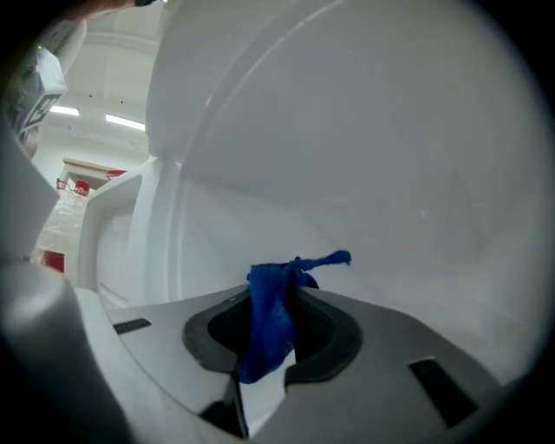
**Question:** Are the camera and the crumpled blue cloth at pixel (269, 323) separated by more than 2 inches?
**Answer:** yep

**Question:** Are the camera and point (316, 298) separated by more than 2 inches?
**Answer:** yep

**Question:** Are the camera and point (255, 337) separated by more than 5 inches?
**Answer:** nope

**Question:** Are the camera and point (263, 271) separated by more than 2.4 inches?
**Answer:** yep

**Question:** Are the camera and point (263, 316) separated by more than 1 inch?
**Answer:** yep

